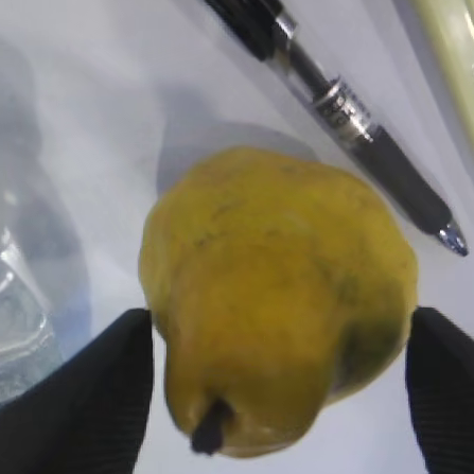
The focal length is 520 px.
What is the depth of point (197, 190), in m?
0.125
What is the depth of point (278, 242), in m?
0.110
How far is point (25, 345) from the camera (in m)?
0.145
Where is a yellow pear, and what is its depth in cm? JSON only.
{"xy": [278, 265], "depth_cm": 10.5}
